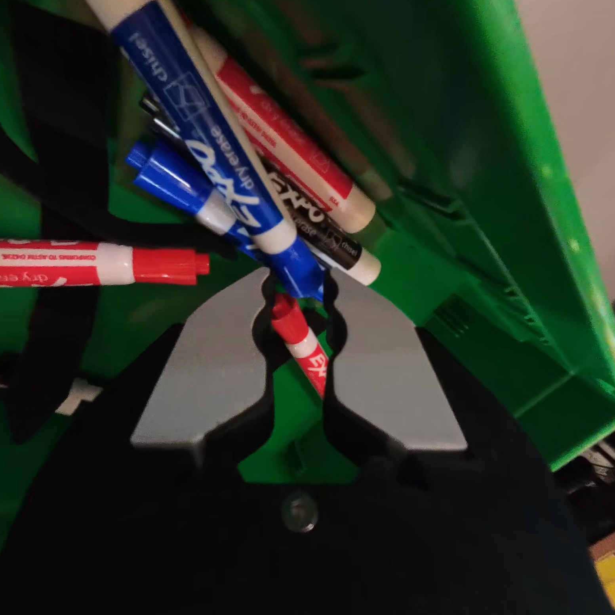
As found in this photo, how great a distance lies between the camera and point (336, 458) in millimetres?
235

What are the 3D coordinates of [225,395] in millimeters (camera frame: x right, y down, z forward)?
(-19, 20, 75)

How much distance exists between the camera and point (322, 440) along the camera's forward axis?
24.8cm

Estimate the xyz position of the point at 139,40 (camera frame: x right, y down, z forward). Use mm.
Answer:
(-42, -66, 74)

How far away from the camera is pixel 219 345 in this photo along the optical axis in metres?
0.088

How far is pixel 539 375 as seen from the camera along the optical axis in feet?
0.573

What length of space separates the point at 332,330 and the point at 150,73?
0.089 meters

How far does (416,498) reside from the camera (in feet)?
0.178

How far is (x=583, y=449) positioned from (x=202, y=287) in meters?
0.197

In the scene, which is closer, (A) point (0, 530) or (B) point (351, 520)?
(B) point (351, 520)

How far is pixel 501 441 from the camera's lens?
6.8cm

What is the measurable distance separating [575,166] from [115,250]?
252 mm

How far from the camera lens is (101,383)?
0.170 m

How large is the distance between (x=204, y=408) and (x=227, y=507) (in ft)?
0.077

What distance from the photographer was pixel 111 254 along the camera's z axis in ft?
0.381

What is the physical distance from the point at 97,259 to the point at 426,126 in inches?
4.53

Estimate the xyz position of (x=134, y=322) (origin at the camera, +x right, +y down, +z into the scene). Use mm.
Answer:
(-86, 7, 156)

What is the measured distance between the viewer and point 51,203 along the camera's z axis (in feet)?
0.328

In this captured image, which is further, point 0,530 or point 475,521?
point 0,530

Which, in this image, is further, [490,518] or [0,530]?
[0,530]

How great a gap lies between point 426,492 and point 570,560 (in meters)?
0.022
